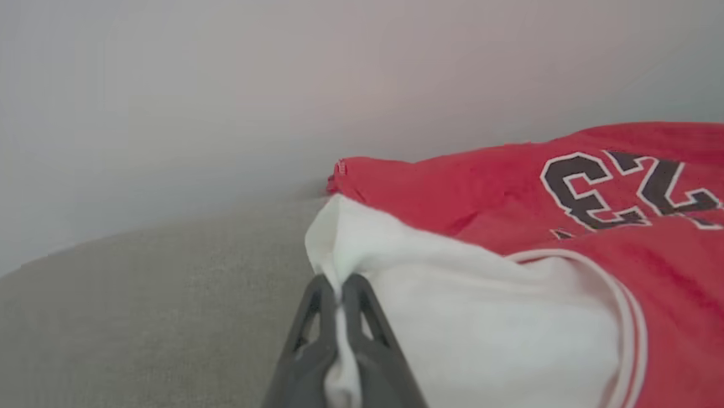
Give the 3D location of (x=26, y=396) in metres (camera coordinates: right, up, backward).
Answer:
(-0.202, -0.116, -0.226)

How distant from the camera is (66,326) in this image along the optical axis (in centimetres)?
25.3

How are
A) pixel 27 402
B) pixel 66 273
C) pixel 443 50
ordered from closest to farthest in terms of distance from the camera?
pixel 27 402, pixel 66 273, pixel 443 50

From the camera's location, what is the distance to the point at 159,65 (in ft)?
1.037

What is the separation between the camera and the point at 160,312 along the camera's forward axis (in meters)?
0.253

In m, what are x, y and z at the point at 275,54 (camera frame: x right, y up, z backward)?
(-0.069, 0.118, -0.328)

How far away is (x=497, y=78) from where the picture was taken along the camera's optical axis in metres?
0.383

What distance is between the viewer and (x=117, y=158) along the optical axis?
373 millimetres

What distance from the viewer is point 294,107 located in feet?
1.194

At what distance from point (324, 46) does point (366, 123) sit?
0.083 m

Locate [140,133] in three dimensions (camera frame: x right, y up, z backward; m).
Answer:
(-0.196, 0.063, -0.356)

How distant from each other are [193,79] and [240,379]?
0.773 feet

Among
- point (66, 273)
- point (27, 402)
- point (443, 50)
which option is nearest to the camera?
point (27, 402)

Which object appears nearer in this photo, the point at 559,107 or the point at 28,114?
the point at 28,114

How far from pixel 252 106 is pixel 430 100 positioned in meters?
0.161

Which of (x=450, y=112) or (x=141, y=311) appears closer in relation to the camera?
(x=141, y=311)

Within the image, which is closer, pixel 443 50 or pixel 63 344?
pixel 63 344

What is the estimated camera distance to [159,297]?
26.1cm

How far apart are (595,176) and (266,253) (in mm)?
270

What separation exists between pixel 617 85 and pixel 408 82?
0.208m

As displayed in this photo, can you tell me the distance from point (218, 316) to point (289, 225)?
81mm

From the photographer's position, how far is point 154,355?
23.6cm

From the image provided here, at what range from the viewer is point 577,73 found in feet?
1.287
